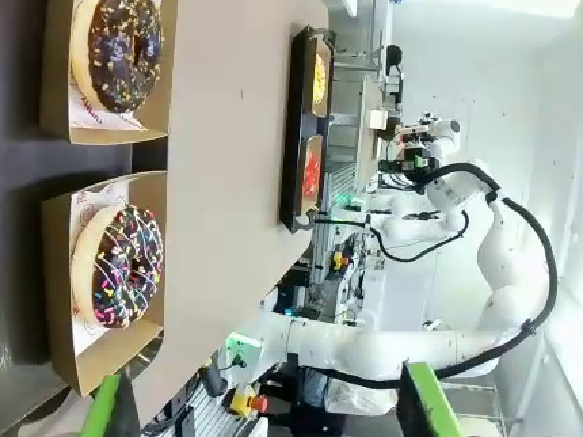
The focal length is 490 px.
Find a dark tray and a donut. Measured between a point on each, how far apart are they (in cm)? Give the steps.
Dark tray: pixel (301, 124), depth ≈ 85.0 cm
Donut: pixel (117, 258), depth ≈ 33.4 cm
Difference across the image ≈ 25.3 cm
Depth difference = 85.0 - 33.4 = 51.6 cm
Distance = sqrt(difference across the image^2 + depth difference^2) = sqrt(25.3^2 + 51.6^2) = 57.5 cm
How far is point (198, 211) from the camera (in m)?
0.552
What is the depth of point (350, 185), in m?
2.766
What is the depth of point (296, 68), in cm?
84.7
